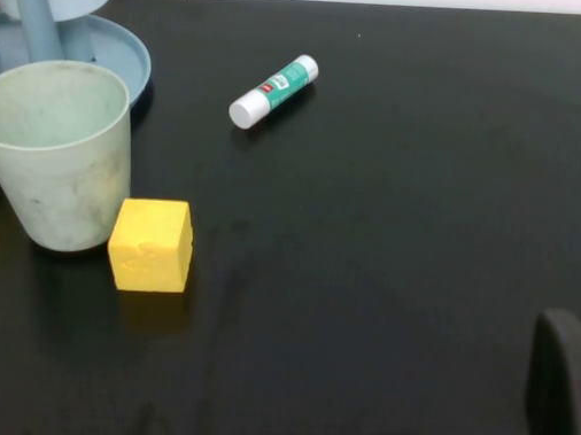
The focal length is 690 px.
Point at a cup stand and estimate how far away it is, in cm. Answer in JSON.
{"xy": [113, 55], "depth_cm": 53.9}
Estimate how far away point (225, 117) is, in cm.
49.5
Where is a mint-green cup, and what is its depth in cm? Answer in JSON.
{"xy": [54, 150], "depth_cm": 33.9}
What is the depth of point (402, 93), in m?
0.528
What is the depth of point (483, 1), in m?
0.629
